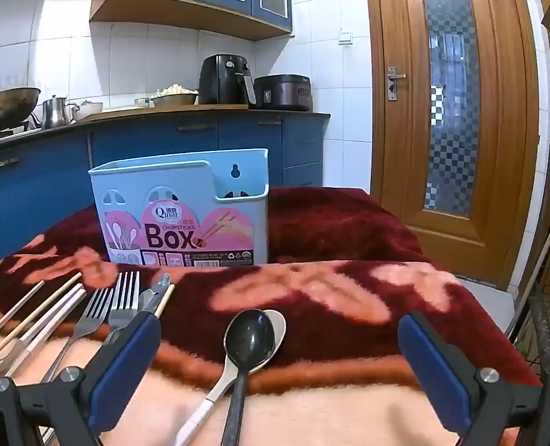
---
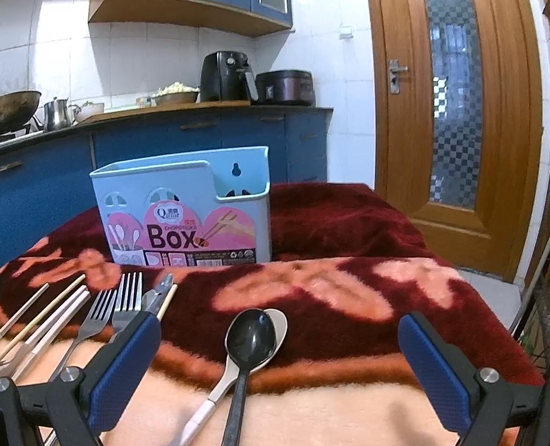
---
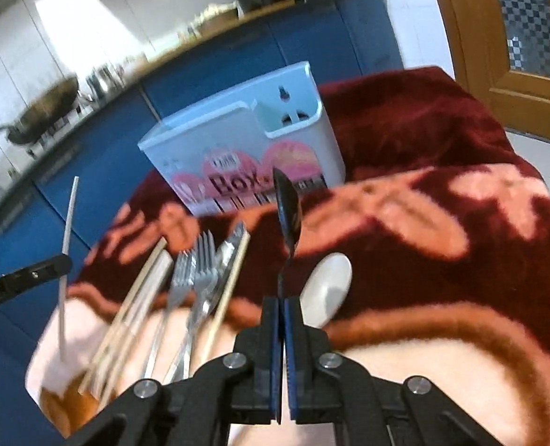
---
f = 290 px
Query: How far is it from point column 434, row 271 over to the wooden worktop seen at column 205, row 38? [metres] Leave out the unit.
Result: 0.815
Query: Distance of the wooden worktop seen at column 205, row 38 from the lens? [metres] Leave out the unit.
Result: 0.679
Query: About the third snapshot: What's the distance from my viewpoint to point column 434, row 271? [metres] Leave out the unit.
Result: 0.156
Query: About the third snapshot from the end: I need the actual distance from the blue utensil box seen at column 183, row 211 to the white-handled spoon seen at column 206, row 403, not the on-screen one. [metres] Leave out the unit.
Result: 0.180
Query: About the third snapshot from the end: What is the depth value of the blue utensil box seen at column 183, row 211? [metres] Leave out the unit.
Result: 0.261
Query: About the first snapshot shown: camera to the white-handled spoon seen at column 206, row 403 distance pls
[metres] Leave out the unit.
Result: 0.122
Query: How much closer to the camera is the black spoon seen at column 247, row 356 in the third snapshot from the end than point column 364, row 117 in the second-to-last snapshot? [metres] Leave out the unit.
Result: 1.261
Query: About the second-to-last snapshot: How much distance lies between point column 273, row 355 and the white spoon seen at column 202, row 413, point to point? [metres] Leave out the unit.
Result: 0.056
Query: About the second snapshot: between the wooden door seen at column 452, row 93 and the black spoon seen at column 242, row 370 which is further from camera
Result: wooden door
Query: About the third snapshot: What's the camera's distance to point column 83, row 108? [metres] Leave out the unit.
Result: 0.933
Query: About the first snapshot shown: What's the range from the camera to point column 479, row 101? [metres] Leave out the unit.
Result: 1.018
